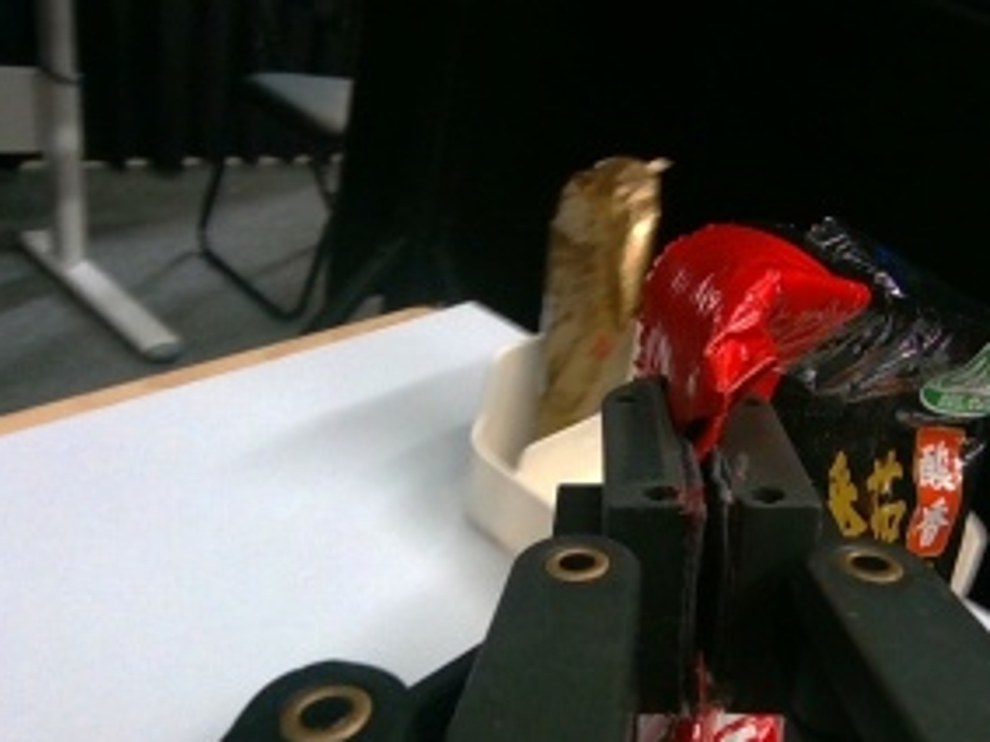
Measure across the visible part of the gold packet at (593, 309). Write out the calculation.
Real span ≈ 12.9 cm
Opposite edges: (579, 416), (613, 159)
Apparent span = √((613 - 579)² + (416 - 159)²) = 259 px
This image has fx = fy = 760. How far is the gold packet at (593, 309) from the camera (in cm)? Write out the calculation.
Depth = focal length · real span / apparent span = 760 · 12.9 / 259 = 37.9 cm
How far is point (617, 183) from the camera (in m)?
0.363
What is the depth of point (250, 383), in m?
0.438
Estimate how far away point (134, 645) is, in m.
0.285
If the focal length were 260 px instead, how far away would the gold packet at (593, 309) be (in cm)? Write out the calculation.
Depth = focal length · real span / apparent span = 260 · 12.9 / 259 = 12.9 cm
